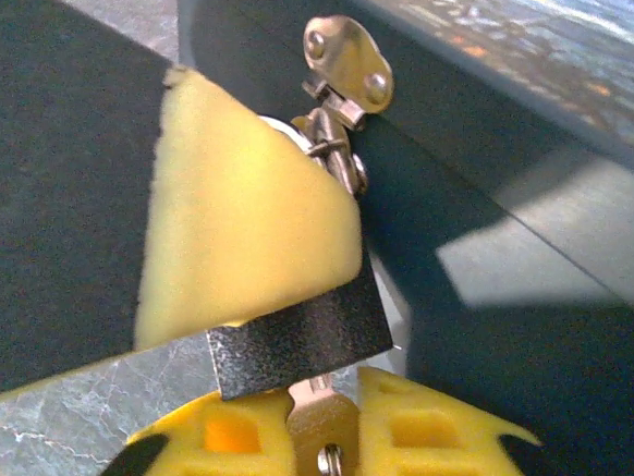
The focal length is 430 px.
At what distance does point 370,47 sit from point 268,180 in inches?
1.28

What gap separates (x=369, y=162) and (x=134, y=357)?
0.15m

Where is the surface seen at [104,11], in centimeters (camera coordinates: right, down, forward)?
(-16.3, -17.4, 32.5)

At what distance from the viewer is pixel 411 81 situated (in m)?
0.07

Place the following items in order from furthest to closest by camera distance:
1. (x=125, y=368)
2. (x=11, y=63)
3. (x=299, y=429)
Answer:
(x=125, y=368)
(x=299, y=429)
(x=11, y=63)

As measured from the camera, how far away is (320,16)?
3.11 inches

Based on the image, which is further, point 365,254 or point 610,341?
point 365,254

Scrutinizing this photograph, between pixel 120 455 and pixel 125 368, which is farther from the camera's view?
pixel 125 368

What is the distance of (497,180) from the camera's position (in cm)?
6.1

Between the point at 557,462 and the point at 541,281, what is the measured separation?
0.03 meters

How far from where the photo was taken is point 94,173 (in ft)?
0.15

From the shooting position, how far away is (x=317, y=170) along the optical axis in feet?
0.22

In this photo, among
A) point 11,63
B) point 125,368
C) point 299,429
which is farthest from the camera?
point 125,368

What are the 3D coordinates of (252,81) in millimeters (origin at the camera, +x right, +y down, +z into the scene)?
(-17, -42, 112)

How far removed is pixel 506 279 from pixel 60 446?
0.625 ft

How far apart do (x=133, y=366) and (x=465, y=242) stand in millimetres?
164

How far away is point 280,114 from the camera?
10.9 cm

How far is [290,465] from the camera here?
61 millimetres

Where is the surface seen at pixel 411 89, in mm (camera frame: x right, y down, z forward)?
(15, -24, 69)

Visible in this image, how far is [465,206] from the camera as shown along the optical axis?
0.07 meters

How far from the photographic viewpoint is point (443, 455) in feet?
0.19

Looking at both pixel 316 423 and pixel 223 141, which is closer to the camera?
pixel 223 141

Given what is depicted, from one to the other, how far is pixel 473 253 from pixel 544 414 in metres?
0.03
